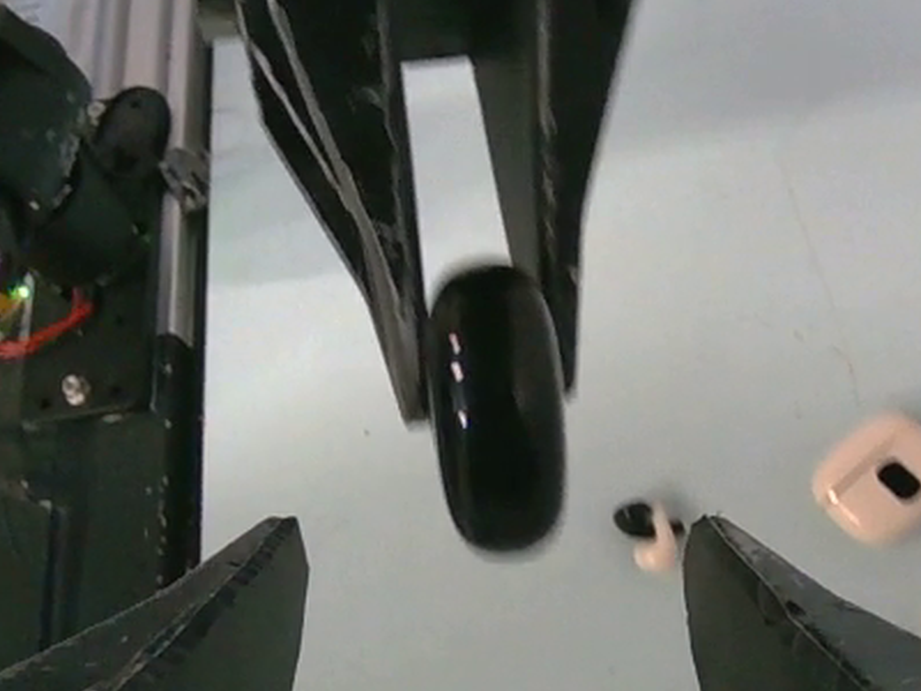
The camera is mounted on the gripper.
From this photo, how wide is the glossy black capsule located at (493, 339)? (Unit: inches)

Around 0.9 inches

Of the small beige charging case located at (887, 475) and the glossy black capsule located at (493, 339), which is a longer way from the camera?

The small beige charging case

I'd like the real length of the glossy black capsule located at (493, 339), please. (Unit: inches)

Around 1.9 inches

